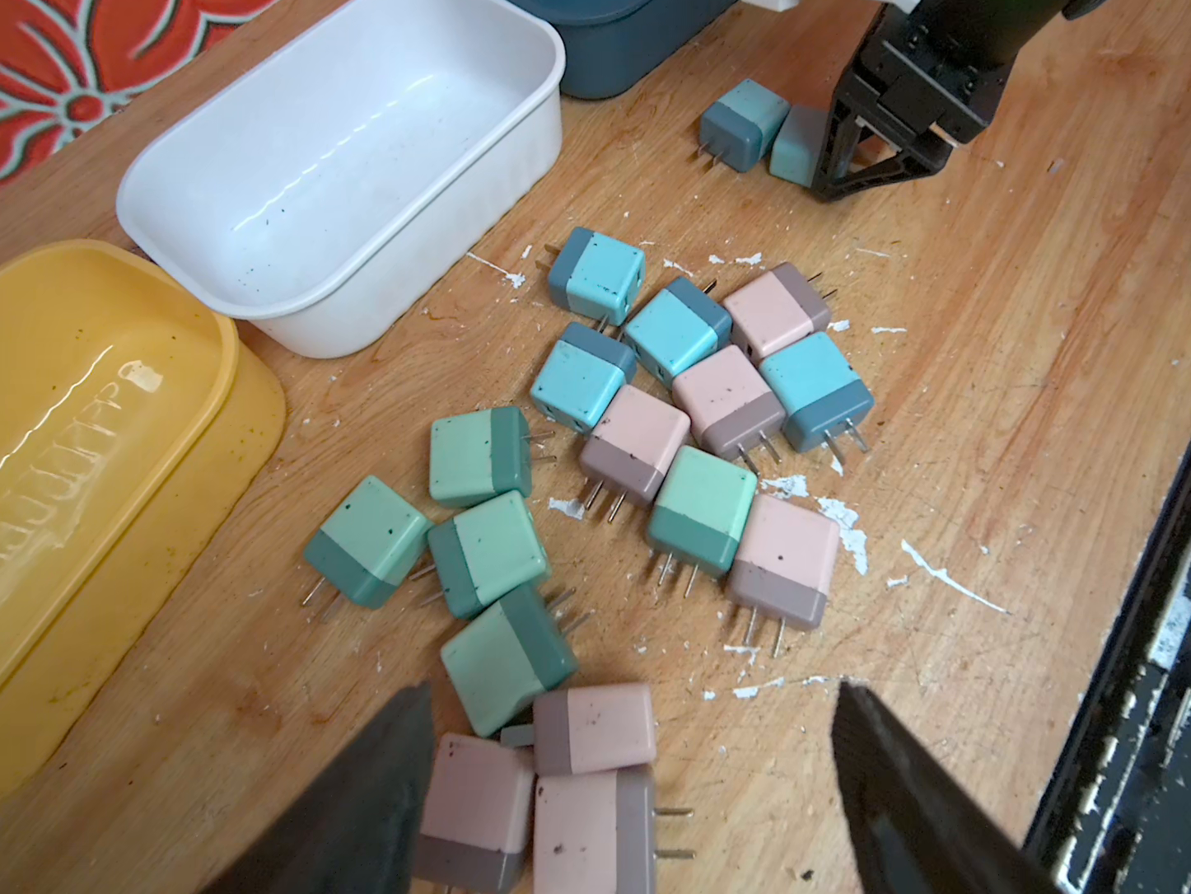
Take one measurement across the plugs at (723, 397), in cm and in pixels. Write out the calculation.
Actual size: about 4.9 cm
Edges: (700, 361), (755, 447)
Size in pixels = sqrt((755 - 700)^2 + (447 - 361)^2) = 102 px
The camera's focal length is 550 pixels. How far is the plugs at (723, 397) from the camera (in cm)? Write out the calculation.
Depth = focal length * actual size / size in pixels = 550 * 4.9 / 102 = 26.4 cm
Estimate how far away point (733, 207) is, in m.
0.358
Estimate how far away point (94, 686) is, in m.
0.253
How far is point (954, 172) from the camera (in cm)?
35.8
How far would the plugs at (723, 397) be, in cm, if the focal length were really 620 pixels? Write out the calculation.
Depth = focal length * actual size / size in pixels = 620 * 4.9 / 102 = 29.8 cm
